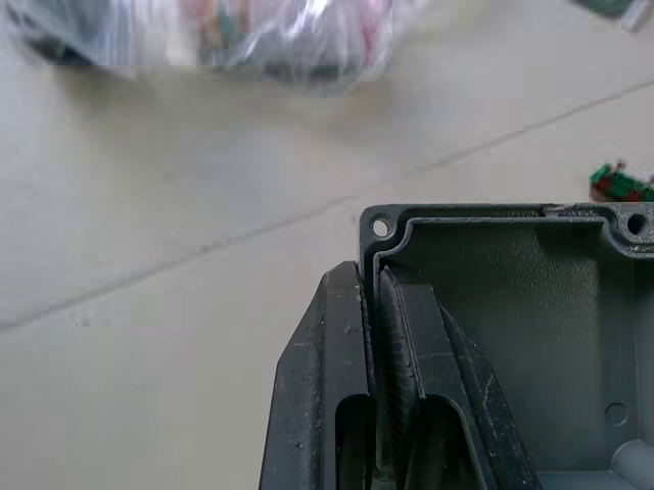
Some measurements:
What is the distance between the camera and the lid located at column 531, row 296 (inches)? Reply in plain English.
About 4.0 in from the camera.

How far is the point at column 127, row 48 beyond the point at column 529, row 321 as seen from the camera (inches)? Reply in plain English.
Depth difference is 3.7 in.

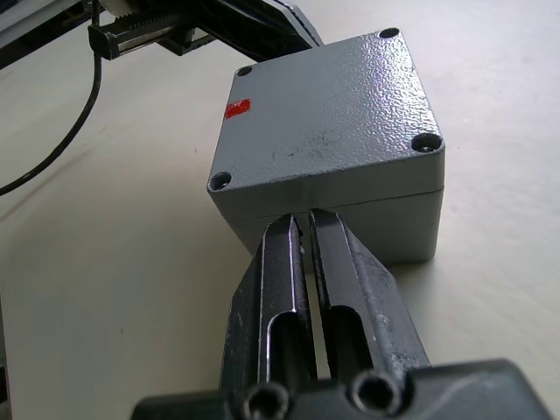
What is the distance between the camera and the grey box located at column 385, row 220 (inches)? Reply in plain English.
About 4.3 in from the camera.

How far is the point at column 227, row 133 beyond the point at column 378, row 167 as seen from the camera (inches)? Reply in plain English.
Depth difference is 1.3 in.

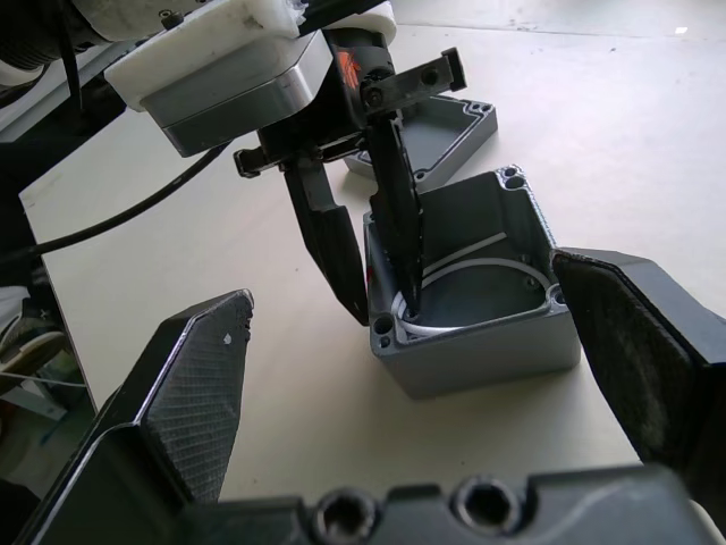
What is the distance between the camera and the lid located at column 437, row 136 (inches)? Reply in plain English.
About 11.8 in from the camera.

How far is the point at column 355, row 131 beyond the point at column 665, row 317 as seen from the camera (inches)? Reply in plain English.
Depth difference is 3.5 in.

